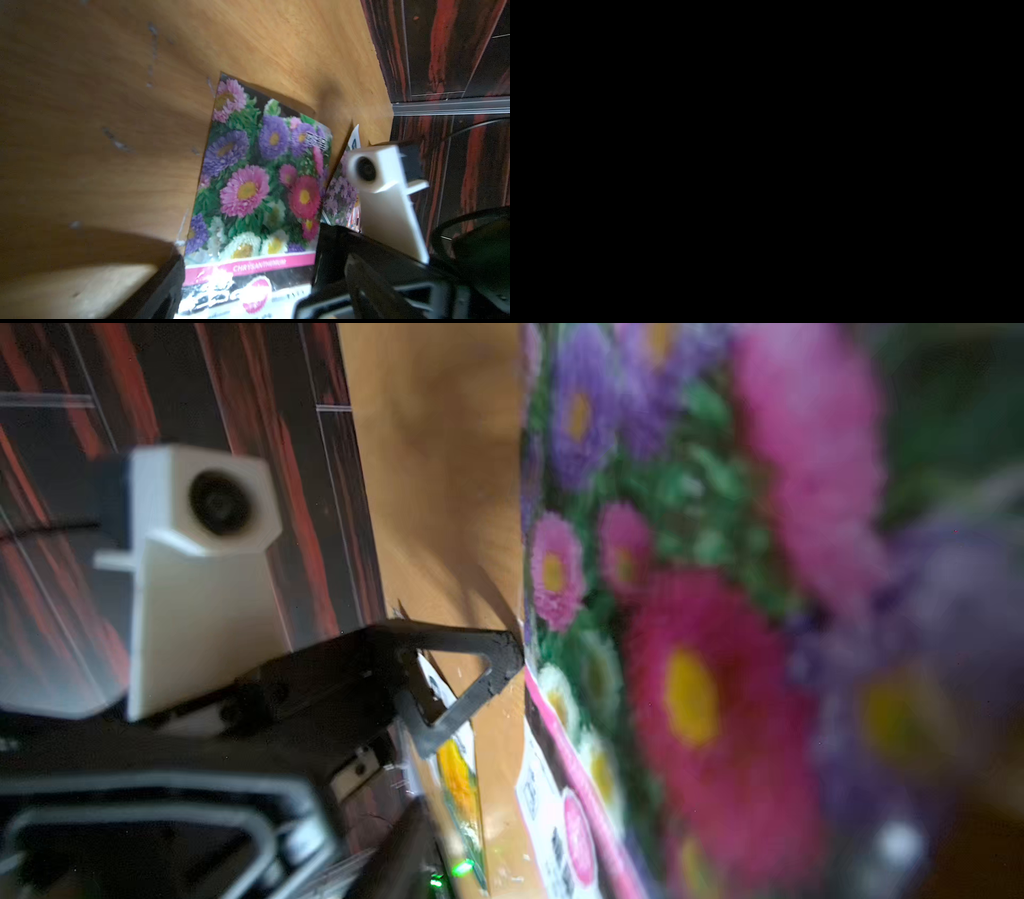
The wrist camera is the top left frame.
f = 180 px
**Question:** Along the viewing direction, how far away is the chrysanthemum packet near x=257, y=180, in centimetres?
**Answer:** ~13.1 centimetres

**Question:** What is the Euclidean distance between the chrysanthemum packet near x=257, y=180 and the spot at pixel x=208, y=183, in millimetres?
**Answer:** ~39 millimetres

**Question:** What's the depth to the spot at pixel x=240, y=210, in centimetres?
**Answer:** ~12.2 centimetres

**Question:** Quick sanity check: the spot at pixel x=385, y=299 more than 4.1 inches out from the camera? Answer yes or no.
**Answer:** no

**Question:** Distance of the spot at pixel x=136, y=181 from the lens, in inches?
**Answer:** ~3.1 inches

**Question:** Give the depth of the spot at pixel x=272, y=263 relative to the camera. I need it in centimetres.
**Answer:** ~15.0 centimetres

